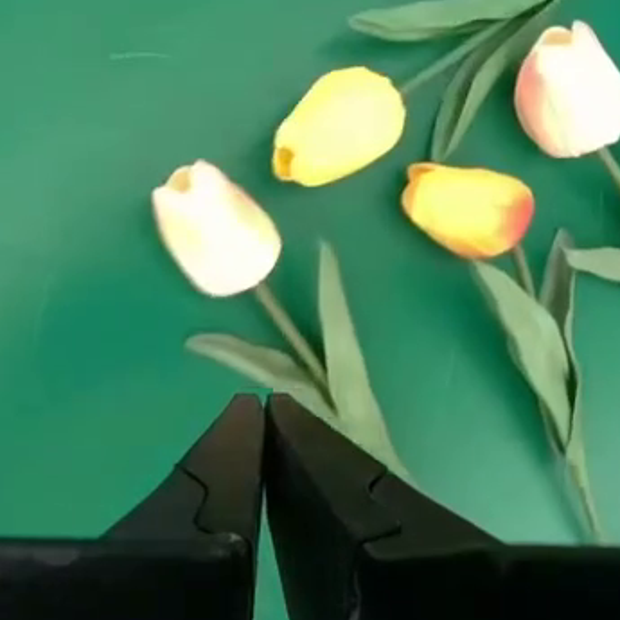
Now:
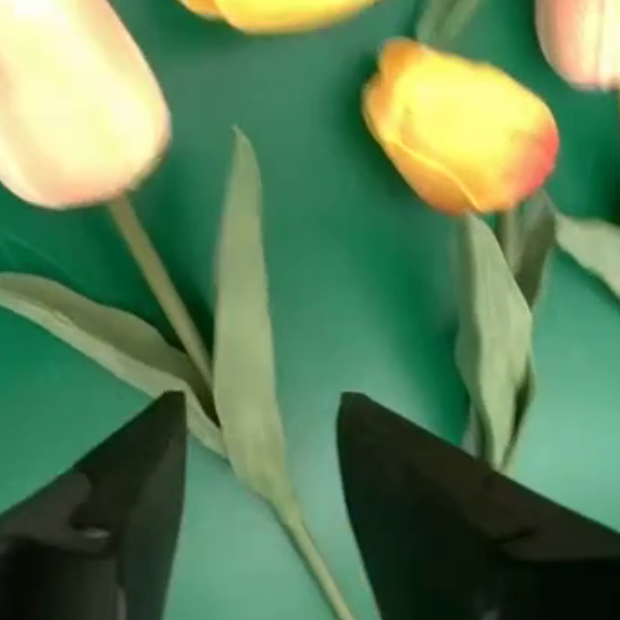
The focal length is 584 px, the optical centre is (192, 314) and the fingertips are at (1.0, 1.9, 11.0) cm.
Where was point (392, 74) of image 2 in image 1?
[413, 184]
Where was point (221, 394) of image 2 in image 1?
[335, 393]
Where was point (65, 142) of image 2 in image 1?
[228, 264]
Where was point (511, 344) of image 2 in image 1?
[545, 341]
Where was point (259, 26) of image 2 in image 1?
[323, 181]
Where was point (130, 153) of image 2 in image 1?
[261, 263]
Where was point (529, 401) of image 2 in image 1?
[577, 382]
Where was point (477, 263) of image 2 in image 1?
[493, 291]
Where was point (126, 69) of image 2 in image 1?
[254, 224]
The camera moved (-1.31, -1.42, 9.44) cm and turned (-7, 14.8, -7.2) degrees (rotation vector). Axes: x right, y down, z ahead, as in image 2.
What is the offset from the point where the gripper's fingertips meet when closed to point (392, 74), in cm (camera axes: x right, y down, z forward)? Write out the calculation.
Match in image 1: (413, 184)
Lens distortion: small
Without the rotation = (413, 184) rotated by (7, -14.8, 7.2) degrees = (275, 137)
Disparity in x = 275 - 392 = -117 px
Pixels from centre = 275 - 192 = 83 px
Depth = (focal length × move right - pixels from centre × move ahead) / disparity = (584 × (-1.31) - 83 × 9.44) / (-117) = (-765.04 - 783.52) / (-117) = -1548.56 / (-117) = 13.2 cm
Right of the camera = (x - centre x) × depth / focal length = (392 - 192) × 13.2 / 584 = 4.5 cm
Down from the camera = (y - centre y) × depth / focal length = (74 - 314) × 13.2 / 584 = -5.4 cm
From the fingertips = (right, down, depth) - fingertips = (4.5, -5.4, 13.2) - (1.0, 1.9, 11.0) = (3.5, -7.3, 2.2) cm
Is that point where the fingertips would close? no
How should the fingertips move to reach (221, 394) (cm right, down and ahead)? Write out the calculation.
Match in image 1: (335, 393)
Lens distortion: small
Without the rotation = (335, 393) rotated by (7, -14.8, 7.2) degrees = (175, 327)
Disparity in y = 327 - 394 = -67 px
Pixels from centre = 327 - 314 = 13 px
Depth = (focal length × move down - pixels from centre × move ahead) / disparity = (584 × (-1.42) - 13 × 9.44) / (-67) = (-829.28 - 122.72) / (-67) = -952 / (-67) = 14.2 cm
Right of the camera = (x - centre x) × depth / focal length = (221 - 192) × 14.2 / 584 = 0.7 cm
Down from the camera = (y - centre y) × depth / focal length = (394 - 314) × 14.2 / 584 = 1.9 cm
From the fingertips = (right, down, depth) - fingertips = (0.7, 1.9, 14.2) - (1.0, 1.9, 11.0) = (-0.3, 0.0, 3.2) cm
Is that point where the fingertips would close? no
